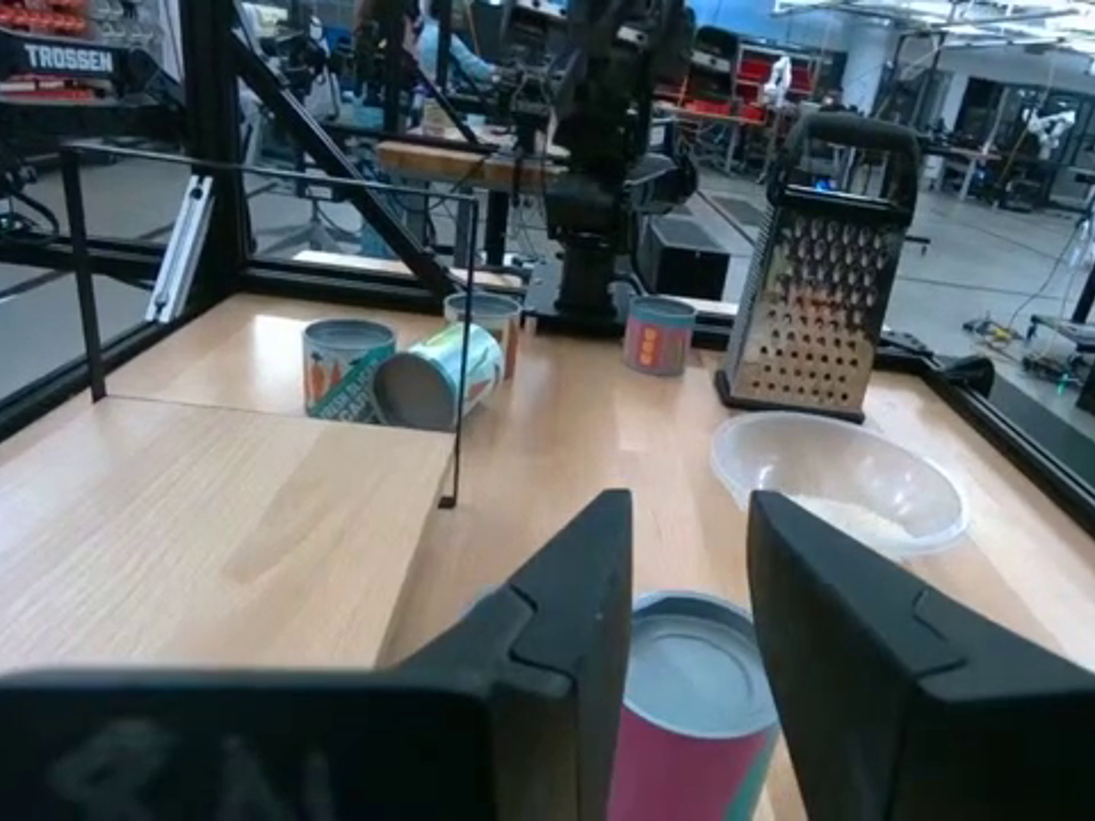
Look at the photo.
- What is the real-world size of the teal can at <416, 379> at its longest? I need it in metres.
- 0.102 metres
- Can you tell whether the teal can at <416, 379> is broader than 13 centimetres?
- No
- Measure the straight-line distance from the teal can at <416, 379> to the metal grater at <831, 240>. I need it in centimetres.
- 34.8 centimetres
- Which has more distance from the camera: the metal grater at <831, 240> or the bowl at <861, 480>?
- The metal grater
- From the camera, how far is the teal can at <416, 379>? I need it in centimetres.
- 49.7 centimetres
